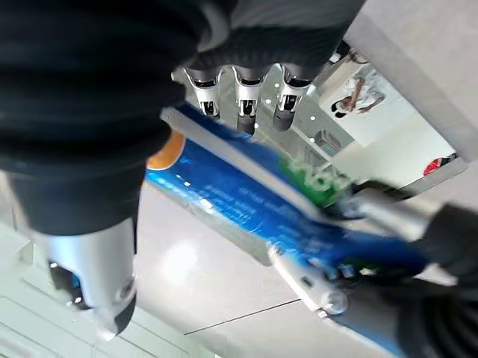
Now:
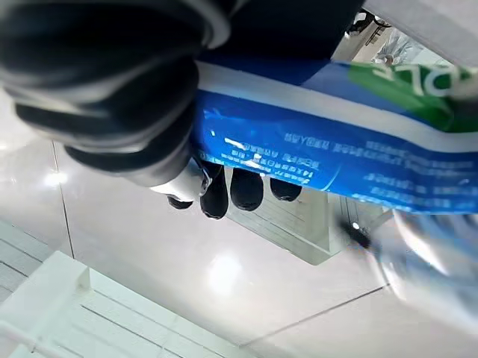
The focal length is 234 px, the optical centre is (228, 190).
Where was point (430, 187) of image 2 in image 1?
moved
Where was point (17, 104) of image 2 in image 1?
on the gripper
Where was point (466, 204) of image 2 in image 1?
moved
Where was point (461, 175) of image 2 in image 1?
moved
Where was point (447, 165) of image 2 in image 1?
moved
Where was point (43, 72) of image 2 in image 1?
on the gripper
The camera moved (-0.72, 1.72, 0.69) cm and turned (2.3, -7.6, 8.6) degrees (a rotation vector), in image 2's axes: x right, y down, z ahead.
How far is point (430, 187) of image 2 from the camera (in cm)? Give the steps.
Match in image 1: it moved, so can't triangulate
Depth by eye ≈ 8.0 cm
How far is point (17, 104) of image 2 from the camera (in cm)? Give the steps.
Match in image 1: it moves with the camera, so can't triangulate
Depth by eye ≈ 6.1 cm
